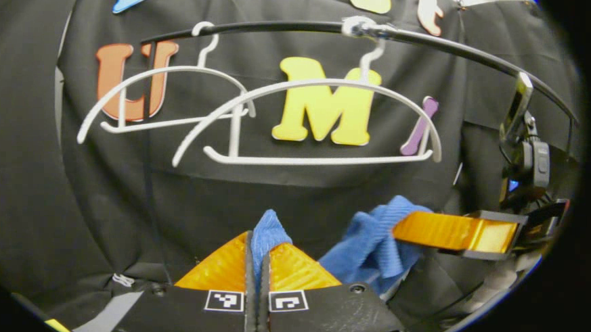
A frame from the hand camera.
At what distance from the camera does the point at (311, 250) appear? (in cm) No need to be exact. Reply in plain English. I'd estimate 87 cm.
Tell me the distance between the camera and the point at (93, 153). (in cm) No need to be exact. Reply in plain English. Somewhere near 51 cm.
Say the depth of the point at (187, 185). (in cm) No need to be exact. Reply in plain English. 63 cm from the camera.
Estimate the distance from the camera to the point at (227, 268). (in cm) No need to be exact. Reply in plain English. Its depth is about 10 cm.
